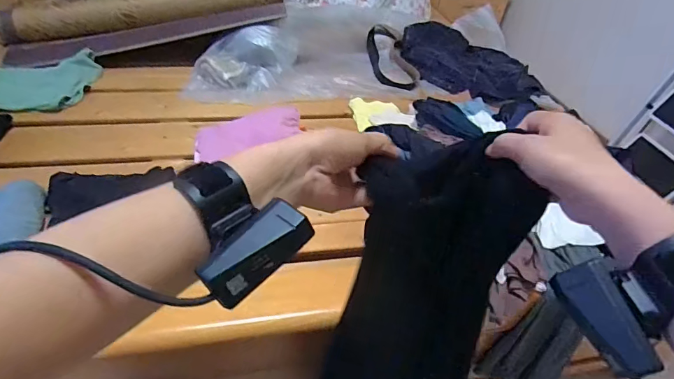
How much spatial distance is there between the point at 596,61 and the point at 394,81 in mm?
1372

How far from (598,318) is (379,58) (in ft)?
4.317

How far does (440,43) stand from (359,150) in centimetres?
138.2

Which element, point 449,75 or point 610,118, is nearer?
point 449,75

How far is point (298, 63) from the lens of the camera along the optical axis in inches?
52.88

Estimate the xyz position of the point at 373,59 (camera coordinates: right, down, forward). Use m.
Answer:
(0.128, -0.454, 1.445)

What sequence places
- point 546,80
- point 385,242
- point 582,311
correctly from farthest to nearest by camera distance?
1. point 546,80
2. point 385,242
3. point 582,311

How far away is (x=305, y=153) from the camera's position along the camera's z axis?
30.0 centimetres

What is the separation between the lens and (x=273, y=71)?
4.244 ft

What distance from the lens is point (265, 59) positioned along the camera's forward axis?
4.215 feet

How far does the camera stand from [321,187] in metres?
0.316

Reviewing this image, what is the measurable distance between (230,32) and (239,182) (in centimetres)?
120.4

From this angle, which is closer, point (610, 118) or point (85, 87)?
point (85, 87)

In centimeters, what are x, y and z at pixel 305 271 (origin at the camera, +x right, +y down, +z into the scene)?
(-6.5, 16.8, 85.0)

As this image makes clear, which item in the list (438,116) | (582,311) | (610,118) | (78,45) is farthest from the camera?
(610,118)

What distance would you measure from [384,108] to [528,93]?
52.8 cm

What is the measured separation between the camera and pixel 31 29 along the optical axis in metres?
1.257

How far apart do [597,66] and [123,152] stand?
2205mm

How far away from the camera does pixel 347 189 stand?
34.5 cm

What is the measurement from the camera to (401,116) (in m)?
1.196

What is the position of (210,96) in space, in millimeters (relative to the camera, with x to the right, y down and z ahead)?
(-376, -278, 1238)

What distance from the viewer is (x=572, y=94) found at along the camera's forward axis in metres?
2.250

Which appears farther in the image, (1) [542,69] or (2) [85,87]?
(1) [542,69]
